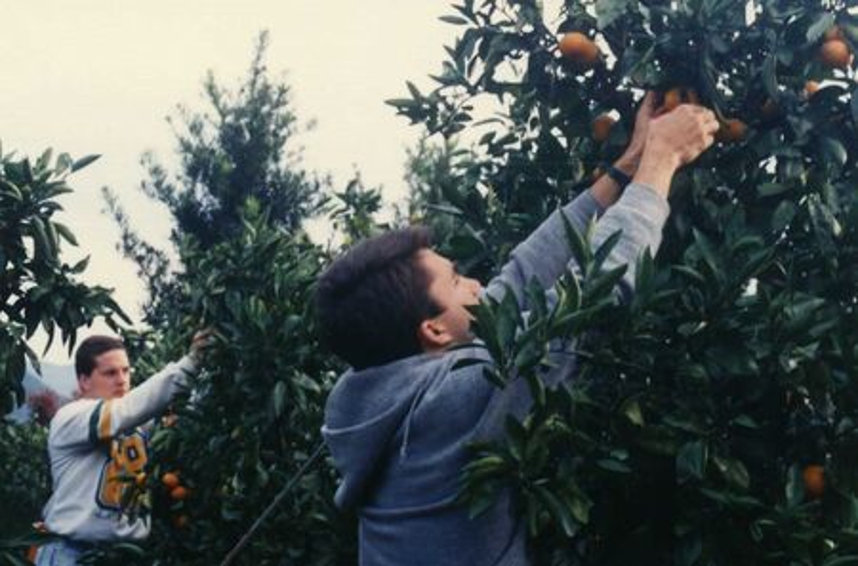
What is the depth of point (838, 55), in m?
2.19
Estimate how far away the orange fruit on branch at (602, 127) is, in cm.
232.4
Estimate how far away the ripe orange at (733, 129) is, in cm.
218.0
